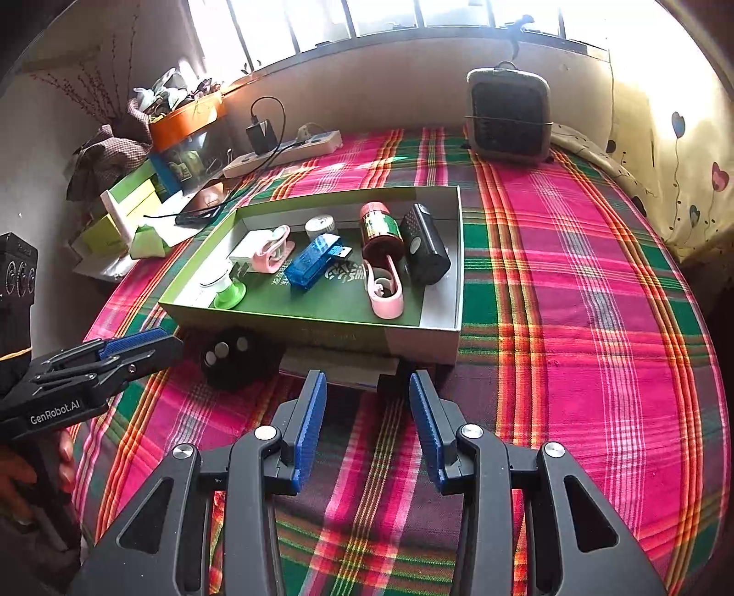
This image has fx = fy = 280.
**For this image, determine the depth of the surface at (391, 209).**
Along the camera's viewing axis, the surface at (391, 209) is 24.5cm out.

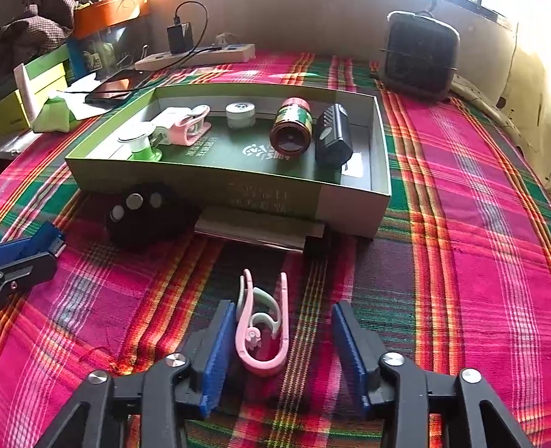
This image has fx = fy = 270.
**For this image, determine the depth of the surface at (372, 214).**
Along the camera's viewing axis, the surface at (372, 214) is 14.2cm out.

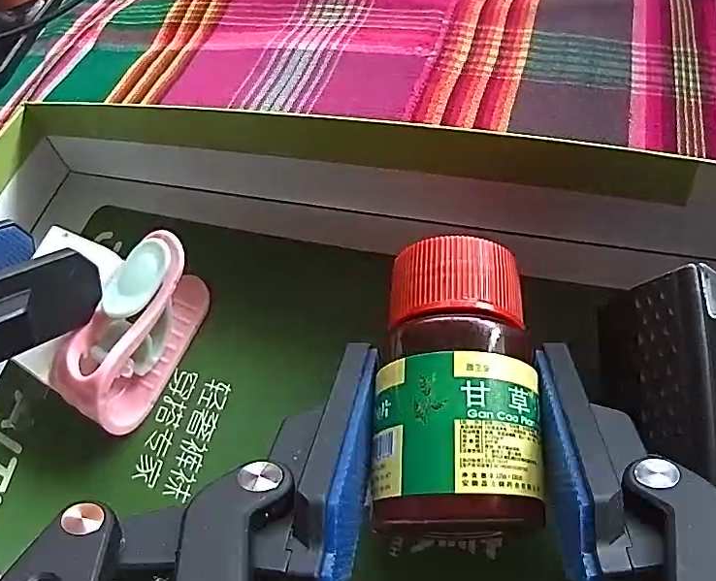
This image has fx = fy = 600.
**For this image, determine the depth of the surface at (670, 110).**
Along the camera's viewing axis, the surface at (670, 110) is 16.1cm out.

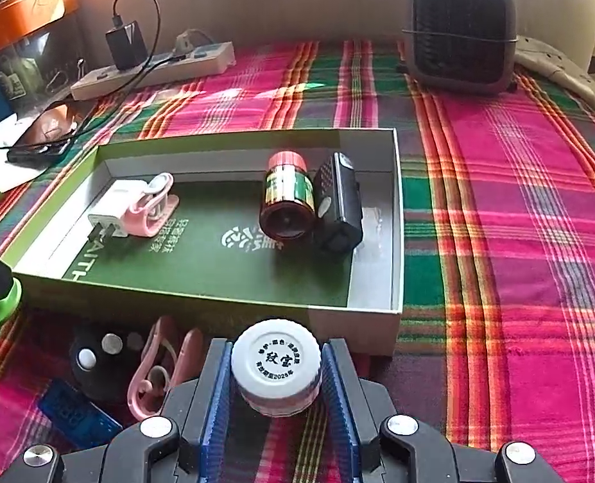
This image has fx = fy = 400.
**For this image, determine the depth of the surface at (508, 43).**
Along the camera's viewing axis, the surface at (508, 43) is 31.5cm out.

